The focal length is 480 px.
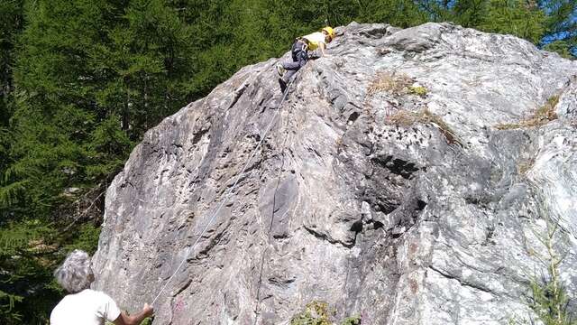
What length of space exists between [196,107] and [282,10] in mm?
7251

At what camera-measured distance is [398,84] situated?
21.5 ft

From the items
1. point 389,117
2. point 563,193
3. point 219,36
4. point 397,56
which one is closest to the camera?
point 563,193

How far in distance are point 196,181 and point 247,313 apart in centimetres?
296

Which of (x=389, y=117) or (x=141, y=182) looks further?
(x=141, y=182)

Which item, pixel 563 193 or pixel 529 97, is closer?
pixel 563 193

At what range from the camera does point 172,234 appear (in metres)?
8.23

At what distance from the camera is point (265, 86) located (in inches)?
313

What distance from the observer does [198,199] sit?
8.16 meters

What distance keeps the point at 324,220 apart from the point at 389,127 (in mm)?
1396

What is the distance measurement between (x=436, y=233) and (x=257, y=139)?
3465 millimetres

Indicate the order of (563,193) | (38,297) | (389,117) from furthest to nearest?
(38,297) → (389,117) → (563,193)

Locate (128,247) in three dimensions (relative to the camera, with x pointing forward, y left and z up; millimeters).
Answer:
(9164, 3061, -1630)

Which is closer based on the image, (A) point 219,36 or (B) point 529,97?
(B) point 529,97

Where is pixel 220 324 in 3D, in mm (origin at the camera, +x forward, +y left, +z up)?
(6398, 909, -2162)

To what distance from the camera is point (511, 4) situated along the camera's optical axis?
45.7ft

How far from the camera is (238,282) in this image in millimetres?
6465

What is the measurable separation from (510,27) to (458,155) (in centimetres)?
891

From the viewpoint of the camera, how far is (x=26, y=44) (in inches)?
557

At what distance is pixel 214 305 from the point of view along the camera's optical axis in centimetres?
666

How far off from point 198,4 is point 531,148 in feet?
39.1

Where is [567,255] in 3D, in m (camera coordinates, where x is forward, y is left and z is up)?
(4.59, -2.67, -0.89)

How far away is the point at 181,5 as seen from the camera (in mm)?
14914
